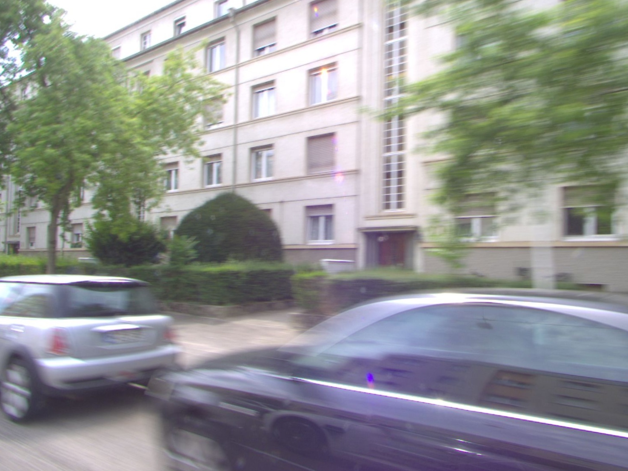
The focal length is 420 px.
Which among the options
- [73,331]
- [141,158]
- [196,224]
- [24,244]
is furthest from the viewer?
[24,244]

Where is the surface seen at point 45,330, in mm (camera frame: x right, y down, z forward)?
(-2631, 907, 4337)

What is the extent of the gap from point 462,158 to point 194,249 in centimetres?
934

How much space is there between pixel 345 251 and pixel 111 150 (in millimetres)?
9213

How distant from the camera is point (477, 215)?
14.5 meters

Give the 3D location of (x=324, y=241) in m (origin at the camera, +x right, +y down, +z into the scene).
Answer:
(0.51, 0.24, 18.58)

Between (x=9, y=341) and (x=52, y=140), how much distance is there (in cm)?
875

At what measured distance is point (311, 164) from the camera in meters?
19.2

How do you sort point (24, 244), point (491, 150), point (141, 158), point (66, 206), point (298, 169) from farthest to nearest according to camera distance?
point (24, 244) > point (298, 169) > point (66, 206) > point (141, 158) > point (491, 150)

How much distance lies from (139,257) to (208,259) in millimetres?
7207

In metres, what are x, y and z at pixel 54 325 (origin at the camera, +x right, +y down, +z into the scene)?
(-2.59, 0.87, 4.40)

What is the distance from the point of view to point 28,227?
36.0 metres

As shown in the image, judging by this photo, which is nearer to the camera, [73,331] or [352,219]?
[73,331]

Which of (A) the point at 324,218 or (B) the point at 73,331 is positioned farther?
(A) the point at 324,218

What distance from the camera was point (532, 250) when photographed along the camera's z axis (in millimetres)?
13177

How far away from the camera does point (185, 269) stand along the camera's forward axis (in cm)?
1223

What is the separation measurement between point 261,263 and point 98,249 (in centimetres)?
996

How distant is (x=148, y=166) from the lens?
503 inches

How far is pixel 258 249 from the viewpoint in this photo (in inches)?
555

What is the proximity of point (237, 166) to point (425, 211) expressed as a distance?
34.7 ft

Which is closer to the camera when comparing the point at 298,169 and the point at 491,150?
the point at 491,150

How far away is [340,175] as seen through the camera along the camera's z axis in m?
18.0

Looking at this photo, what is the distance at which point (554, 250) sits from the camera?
12.8 meters
